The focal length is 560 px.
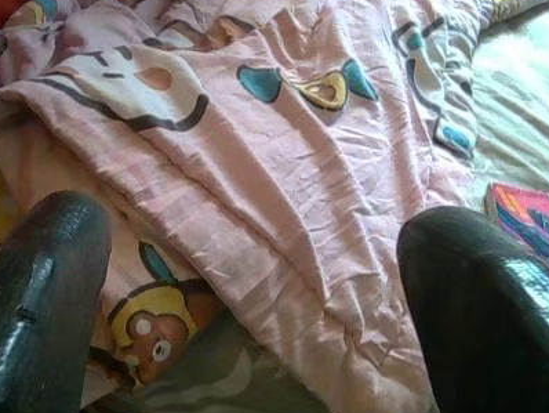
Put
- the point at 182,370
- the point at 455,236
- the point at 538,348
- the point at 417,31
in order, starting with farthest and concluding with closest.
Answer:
the point at 417,31 > the point at 182,370 > the point at 455,236 > the point at 538,348

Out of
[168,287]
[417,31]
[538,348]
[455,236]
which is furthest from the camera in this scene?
[417,31]

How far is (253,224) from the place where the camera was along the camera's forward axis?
0.394 metres

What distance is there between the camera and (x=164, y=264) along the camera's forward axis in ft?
1.189

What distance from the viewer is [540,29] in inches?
32.42

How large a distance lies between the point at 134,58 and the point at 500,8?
558 millimetres

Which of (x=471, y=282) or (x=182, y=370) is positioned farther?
(x=182, y=370)

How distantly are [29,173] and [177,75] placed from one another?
0.147 m

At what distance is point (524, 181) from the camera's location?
1.839 ft

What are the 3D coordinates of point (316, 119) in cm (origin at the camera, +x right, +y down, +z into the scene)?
(3.5, -7.6, 49.3)

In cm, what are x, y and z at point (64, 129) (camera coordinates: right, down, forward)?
(-13.9, -5.1, 35.2)

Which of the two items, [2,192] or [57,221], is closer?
[57,221]

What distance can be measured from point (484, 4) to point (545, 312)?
77.8 centimetres

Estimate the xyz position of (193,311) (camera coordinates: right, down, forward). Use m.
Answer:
(-0.055, 0.070, 0.368)

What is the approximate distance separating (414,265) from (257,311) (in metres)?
0.291

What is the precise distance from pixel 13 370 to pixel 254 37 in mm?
577

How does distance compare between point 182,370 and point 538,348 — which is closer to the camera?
point 538,348

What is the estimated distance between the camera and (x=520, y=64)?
737mm

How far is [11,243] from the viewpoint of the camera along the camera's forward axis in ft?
0.256

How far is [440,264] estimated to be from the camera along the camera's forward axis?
0.295ft

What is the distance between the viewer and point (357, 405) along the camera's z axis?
389 millimetres

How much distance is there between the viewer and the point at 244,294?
0.377m

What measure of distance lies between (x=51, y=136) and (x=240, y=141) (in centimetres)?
14.0
